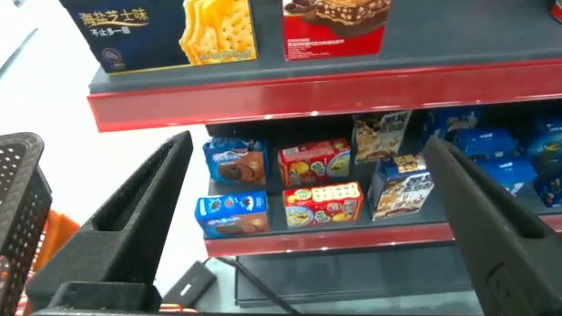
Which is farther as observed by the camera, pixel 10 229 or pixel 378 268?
pixel 378 268

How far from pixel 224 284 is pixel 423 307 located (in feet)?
2.157

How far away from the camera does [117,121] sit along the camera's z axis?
305 millimetres

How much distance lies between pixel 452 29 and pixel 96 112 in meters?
0.382

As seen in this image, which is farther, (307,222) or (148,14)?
(307,222)

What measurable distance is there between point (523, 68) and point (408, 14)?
0.433ft

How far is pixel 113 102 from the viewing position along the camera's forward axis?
0.968 ft

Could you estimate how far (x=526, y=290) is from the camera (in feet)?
0.232

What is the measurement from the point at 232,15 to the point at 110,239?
245 mm

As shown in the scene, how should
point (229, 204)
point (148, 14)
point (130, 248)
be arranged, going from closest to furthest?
point (130, 248), point (148, 14), point (229, 204)

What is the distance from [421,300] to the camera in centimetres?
97.2

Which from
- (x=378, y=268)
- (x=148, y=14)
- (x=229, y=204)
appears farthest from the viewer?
(x=378, y=268)

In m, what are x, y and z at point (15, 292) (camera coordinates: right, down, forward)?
(-0.275, 0.140, 0.308)

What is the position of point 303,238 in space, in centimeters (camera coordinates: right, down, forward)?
(4.7, 16.6, 61.5)

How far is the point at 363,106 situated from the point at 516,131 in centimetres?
57.7

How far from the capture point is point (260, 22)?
0.349 metres

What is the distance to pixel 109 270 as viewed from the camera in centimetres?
6.9

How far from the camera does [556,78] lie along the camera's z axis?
0.291m

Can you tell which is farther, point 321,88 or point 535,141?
point 535,141

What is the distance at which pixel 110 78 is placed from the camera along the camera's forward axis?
300mm

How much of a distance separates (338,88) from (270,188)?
15.99 inches

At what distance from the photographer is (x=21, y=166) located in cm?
32.1

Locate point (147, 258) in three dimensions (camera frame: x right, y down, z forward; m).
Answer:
(-0.040, 0.030, 0.089)
